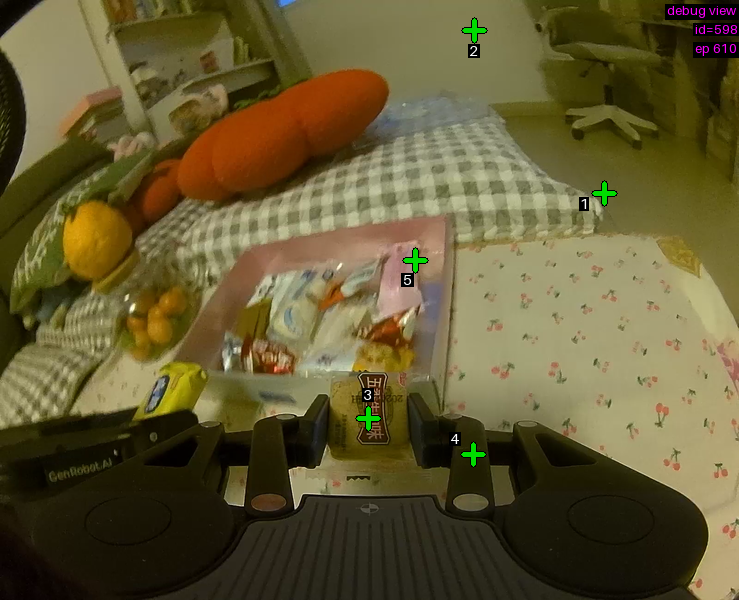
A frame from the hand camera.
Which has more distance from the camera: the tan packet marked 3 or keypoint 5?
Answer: keypoint 5
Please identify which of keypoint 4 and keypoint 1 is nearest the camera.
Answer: keypoint 4
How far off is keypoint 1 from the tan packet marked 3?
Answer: approx. 1.282 m
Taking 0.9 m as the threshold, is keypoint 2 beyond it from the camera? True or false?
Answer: true
